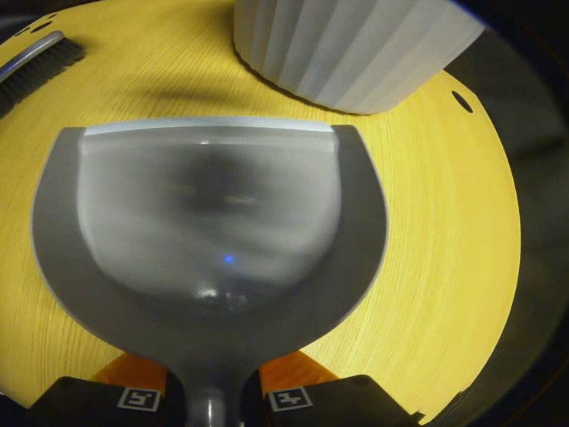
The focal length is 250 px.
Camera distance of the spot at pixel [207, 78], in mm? 174 millimeters
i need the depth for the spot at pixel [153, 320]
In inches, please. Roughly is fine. 4 inches
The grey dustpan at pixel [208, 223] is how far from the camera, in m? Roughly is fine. 0.14 meters
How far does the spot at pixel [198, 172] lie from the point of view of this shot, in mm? 142 millimeters
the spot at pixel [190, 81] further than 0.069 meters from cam Yes
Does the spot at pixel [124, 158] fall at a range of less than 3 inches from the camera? No
